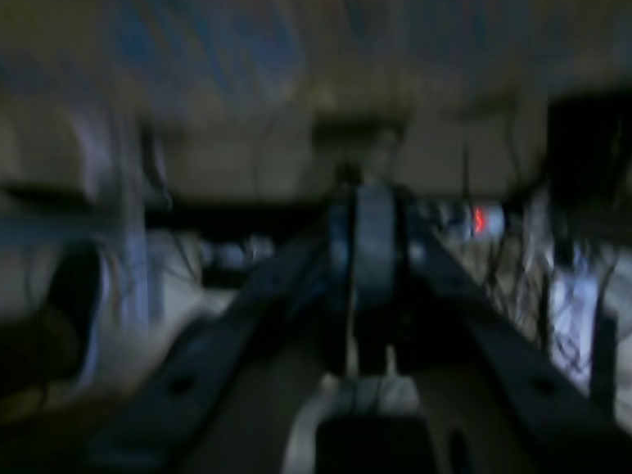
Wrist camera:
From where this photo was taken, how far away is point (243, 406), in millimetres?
67 millimetres or so.
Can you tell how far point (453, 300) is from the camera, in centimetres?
7.6 centimetres or so.
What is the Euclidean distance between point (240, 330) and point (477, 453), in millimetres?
Approximately 43 millimetres.
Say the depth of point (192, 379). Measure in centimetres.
6.5 centimetres or so.
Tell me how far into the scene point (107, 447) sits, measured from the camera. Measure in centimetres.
About 5.5 centimetres.
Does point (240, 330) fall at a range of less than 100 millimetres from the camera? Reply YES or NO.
YES
